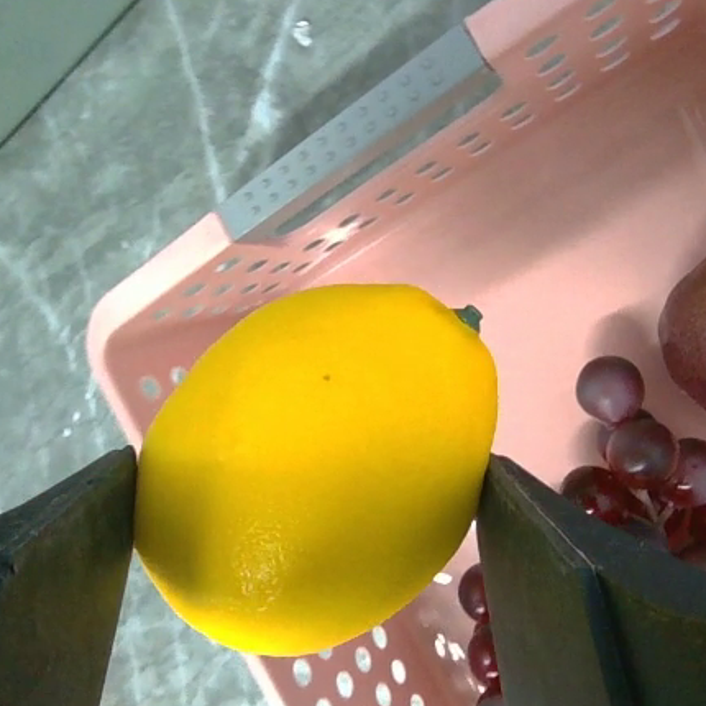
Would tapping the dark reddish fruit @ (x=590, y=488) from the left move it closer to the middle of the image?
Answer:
No
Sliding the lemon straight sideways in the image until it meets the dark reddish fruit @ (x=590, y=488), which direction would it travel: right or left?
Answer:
Right
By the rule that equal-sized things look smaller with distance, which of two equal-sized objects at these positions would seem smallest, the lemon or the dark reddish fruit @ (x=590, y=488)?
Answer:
The dark reddish fruit
